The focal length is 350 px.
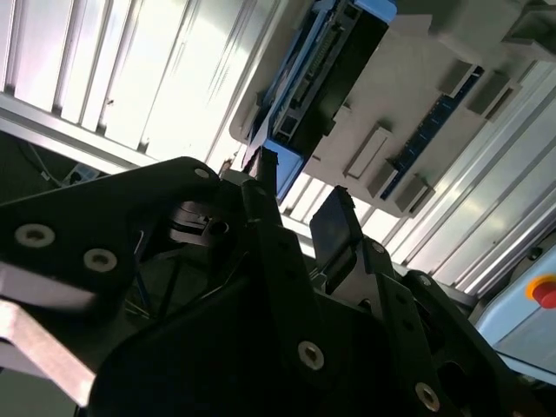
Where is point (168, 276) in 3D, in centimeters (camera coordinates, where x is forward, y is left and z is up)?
(143.1, 44.9, -29.5)

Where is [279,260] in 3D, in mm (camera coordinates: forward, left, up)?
(86, -1, -14)

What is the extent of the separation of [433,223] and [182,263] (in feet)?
3.893

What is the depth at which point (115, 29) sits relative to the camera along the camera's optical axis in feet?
0.916

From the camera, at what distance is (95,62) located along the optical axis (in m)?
0.292

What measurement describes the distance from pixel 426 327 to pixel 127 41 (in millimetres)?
302

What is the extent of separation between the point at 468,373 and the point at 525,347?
45.6 centimetres

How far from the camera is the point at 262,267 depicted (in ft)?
0.268

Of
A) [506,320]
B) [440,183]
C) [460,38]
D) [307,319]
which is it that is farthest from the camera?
[506,320]

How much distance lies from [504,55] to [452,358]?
0.297m

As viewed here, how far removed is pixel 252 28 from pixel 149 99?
0.361 feet

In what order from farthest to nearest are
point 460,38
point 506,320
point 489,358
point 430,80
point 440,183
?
point 506,320, point 440,183, point 430,80, point 460,38, point 489,358

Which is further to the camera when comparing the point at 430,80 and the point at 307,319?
the point at 430,80

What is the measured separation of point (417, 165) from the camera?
33.8 cm

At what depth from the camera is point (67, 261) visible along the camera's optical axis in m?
0.064

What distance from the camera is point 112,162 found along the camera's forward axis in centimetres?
33.6

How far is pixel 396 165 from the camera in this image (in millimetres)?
324

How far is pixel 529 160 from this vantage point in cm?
34.7

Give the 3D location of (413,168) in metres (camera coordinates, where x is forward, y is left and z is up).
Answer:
(0.340, -0.136, 0.037)

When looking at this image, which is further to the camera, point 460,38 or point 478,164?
point 478,164

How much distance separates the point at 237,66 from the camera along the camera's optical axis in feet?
0.972

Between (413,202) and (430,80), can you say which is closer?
(430,80)

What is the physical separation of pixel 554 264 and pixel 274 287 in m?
0.414
